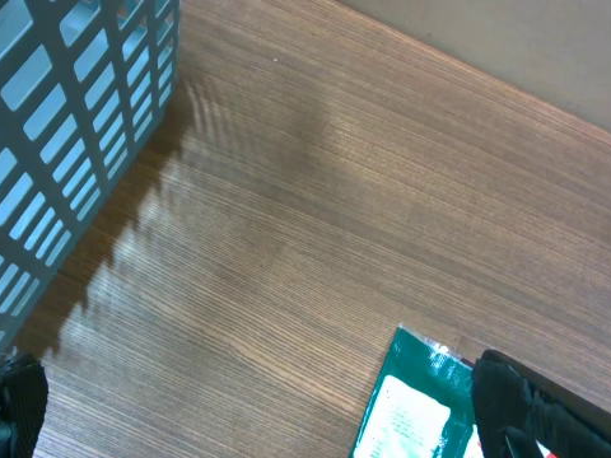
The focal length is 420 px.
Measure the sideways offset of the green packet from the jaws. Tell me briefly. I'd say 11.5 centimetres right.
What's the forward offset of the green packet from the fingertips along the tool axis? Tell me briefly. Close to 13.9 centimetres.
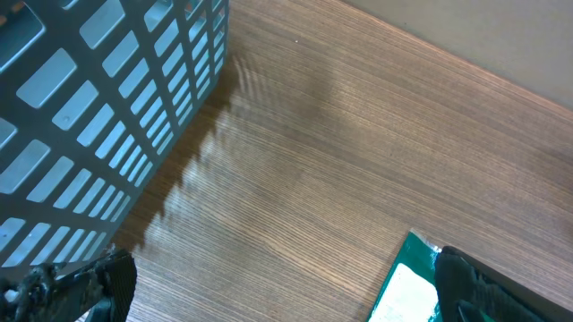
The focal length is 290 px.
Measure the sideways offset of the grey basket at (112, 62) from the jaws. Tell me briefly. I'd say 9.5 centimetres left.
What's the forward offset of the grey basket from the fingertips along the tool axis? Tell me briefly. Close to 9.4 centimetres.
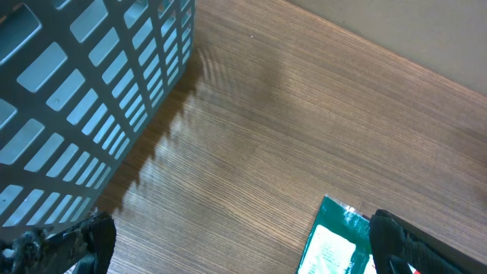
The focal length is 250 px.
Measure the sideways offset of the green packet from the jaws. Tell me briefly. I'd say 11.4 centimetres right.
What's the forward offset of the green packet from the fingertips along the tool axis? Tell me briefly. Close to 13.7 centimetres.
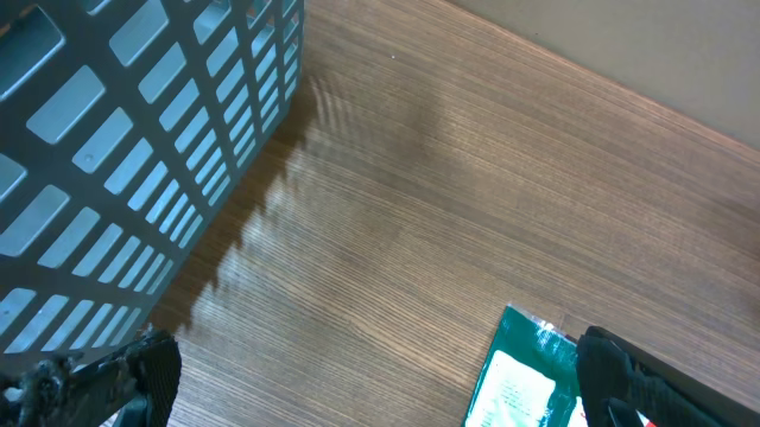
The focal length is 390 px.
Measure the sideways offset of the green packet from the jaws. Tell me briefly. I'd say 11.4 centimetres right.
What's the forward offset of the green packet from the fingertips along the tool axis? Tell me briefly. Close to 13.7 centimetres.
